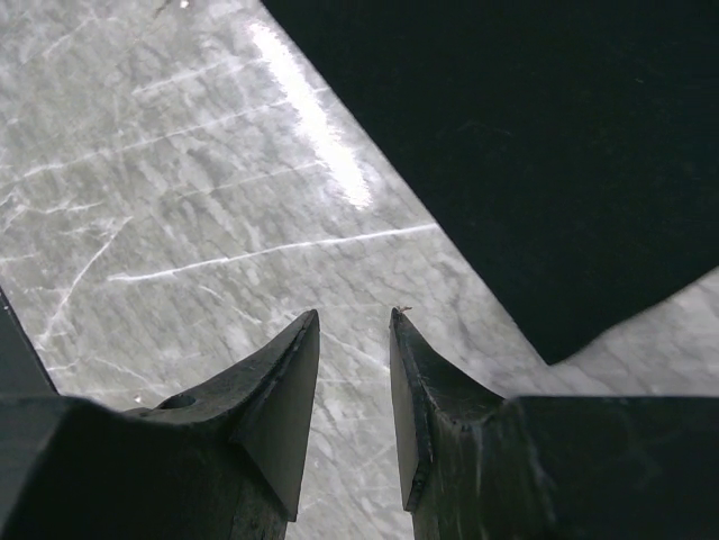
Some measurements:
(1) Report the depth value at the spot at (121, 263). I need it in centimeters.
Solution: 28.3 centimeters.
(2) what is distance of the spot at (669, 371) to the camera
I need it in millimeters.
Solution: It's 182 millimeters away.
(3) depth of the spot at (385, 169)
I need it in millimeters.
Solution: Somewhere near 211 millimeters.
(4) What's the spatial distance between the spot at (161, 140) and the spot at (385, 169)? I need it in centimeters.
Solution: Around 13.9 centimeters.
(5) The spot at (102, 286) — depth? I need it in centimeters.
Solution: The depth is 29.2 centimeters.
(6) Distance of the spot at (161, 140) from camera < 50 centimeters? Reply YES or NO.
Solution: YES.
